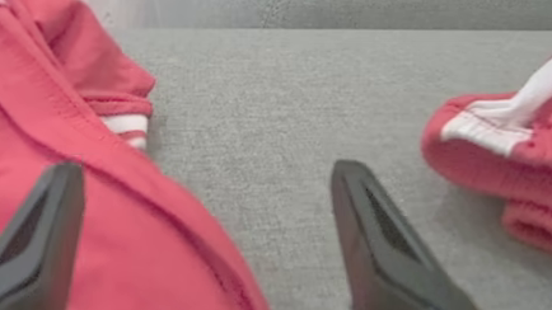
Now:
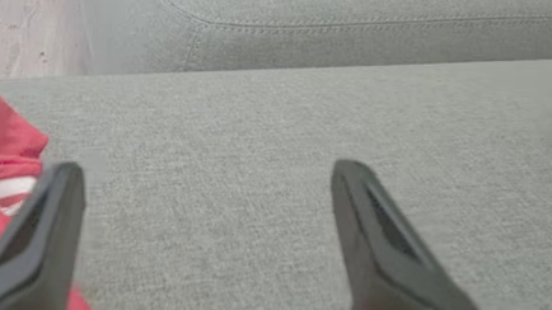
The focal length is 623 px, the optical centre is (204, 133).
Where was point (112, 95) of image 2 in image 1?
[206, 46]
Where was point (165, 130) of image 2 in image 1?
[265, 80]
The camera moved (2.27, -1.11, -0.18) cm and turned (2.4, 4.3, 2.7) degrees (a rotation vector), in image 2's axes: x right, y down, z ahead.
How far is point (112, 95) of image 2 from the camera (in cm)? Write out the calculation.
Match in image 1: (206, 46)
Lens distortion: small
Corrected for the turn = (206, 46) rotated by (-2.4, -4.3, -2.7) degrees = (156, 73)
Parallax in x = 156 - 112 = 44 px
Pixels from centre = 156 - 204 = -48 px
Depth = (focal length * move right - pixels from centre * move ahead) / parallax = (623 * 2.27 - (-48) * (-0.18)) / 44 = (1414.21 - 8.64) / 44 = 1405.57 / 44 = 31.9 cm
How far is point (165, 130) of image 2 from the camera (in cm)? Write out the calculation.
Match in image 1: (265, 80)
Lens distortion: small
Corrected for the turn = (265, 80) rotated by (-2.4, -4.3, -2.7) degrees = (216, 105)
Parallax in x = 216 - 165 = 51 px
Pixels from centre = 216 - 204 = 12 px
Depth = (focal length * move right - pixels from centre * move ahead) / parallax = (623 * 2.27 - 12 * (-0.18)) / 51 = (1414.21 - (-2.16)) / 51 = 1416.37 / 51 = 27.8 cm
